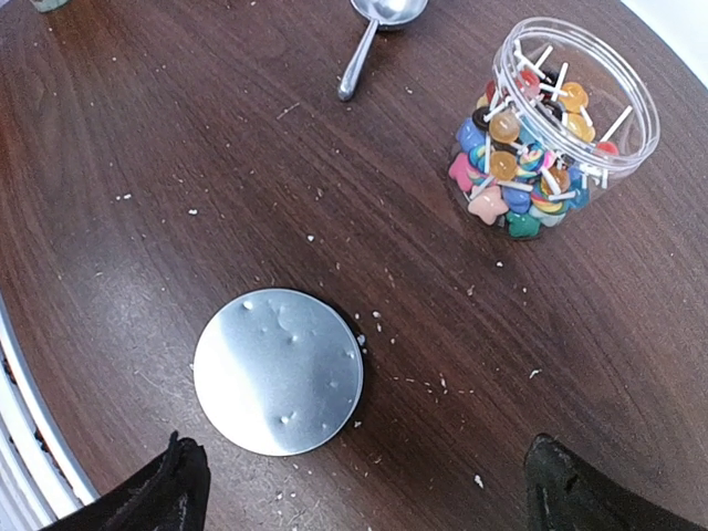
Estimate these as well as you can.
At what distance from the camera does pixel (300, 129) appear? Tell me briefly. Close to 0.223 meters.
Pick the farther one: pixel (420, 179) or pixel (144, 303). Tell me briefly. Pixel (420, 179), I'd say.
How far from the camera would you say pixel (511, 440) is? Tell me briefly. Somewhere near 0.182 meters.
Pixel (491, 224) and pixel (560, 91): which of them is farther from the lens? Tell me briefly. The more distant is pixel (491, 224).
